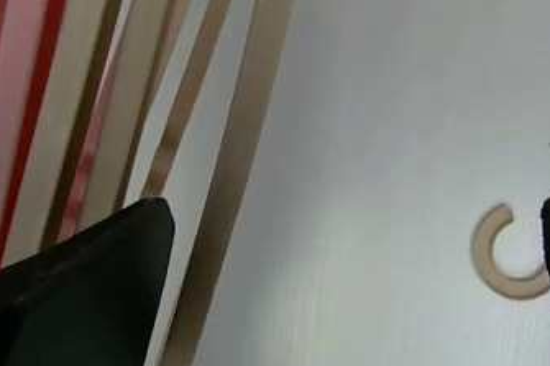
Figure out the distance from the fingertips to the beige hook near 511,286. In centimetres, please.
40.6 centimetres
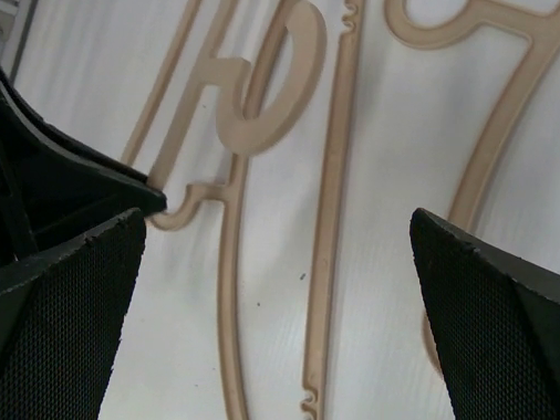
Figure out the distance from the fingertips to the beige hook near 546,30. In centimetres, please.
22.5 centimetres
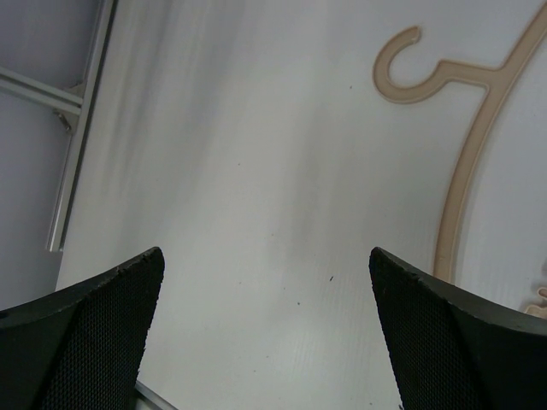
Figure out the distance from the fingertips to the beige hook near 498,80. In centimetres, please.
27.4 centimetres
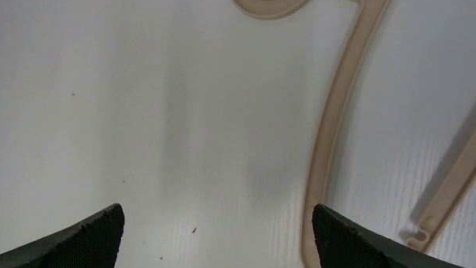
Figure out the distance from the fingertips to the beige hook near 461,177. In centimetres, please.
17.1 centimetres
